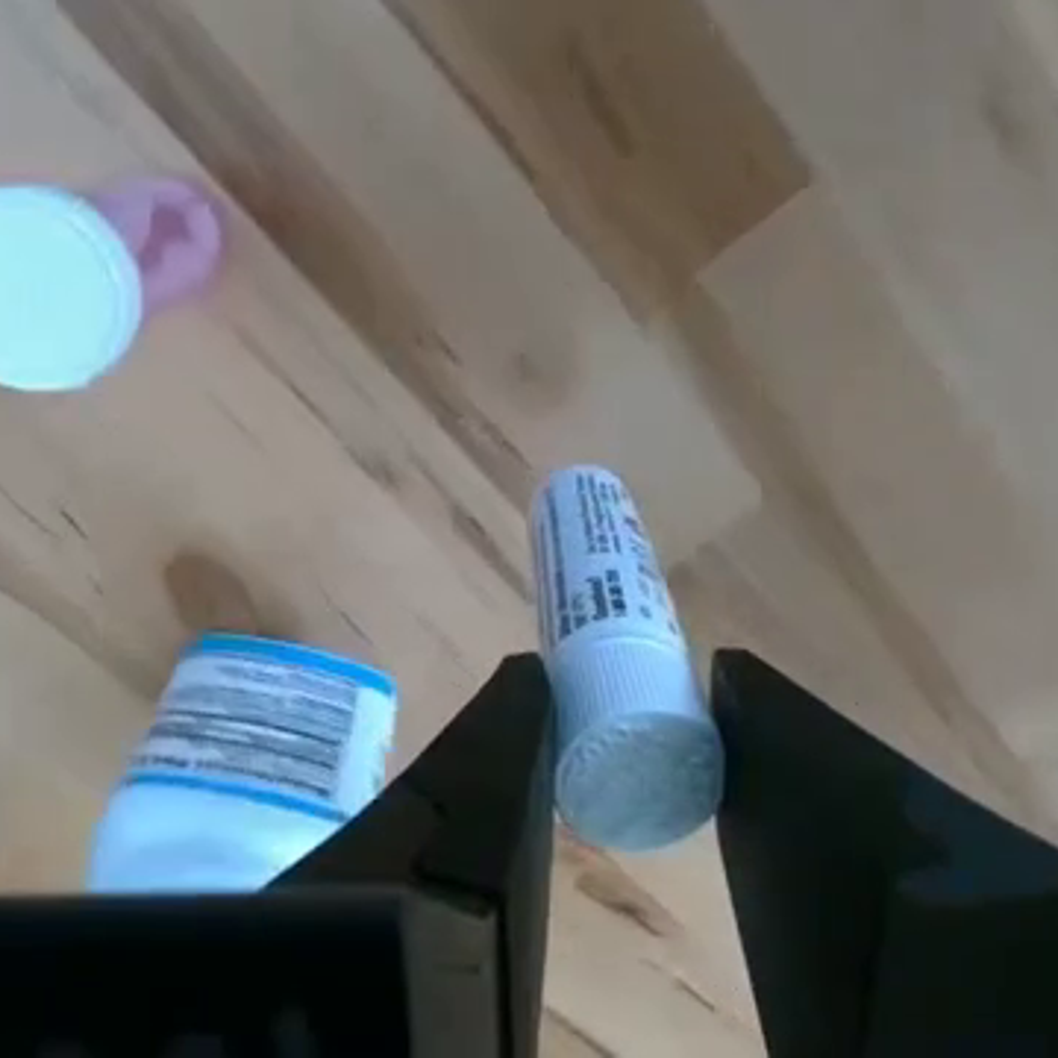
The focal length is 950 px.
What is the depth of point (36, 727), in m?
0.22
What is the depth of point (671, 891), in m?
0.26
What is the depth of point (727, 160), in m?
0.18
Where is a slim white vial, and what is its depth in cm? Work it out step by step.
Pixel: (609, 636)
Opposite edges: (545, 665), (688, 650)
Apparent size = sqrt((688 - 545)**2 + (665 - 650)**2) = 144 px
Physical size ~ 1.6 cm
Depth = focal length * physical size / apparent size = 950 * 1.6 / 144 = 10.6 cm
